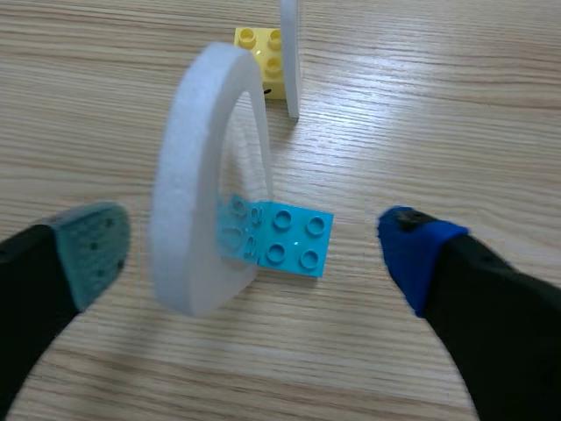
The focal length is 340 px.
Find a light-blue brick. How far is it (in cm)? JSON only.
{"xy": [289, 238], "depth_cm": 16.7}
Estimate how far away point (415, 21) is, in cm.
21.4
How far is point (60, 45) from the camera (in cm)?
21.3
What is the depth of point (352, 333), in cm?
18.4
